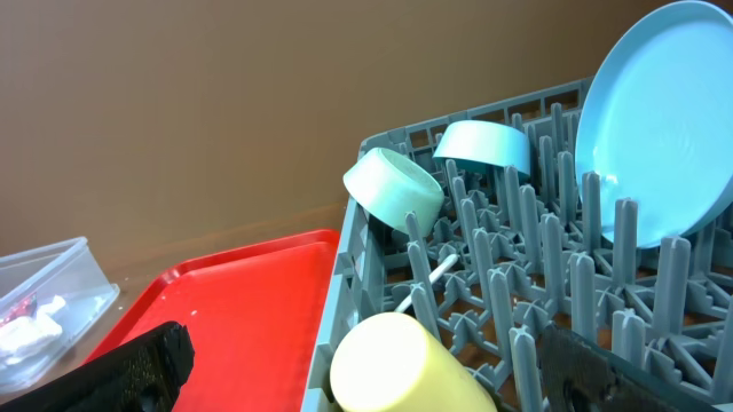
> Along the approach direction, how far must the gripper still advance to reach the pale-blue plate near (655,129)?
0.240 meters
> gripper to the pale-blue plate near (655,129): go left or go right?
right
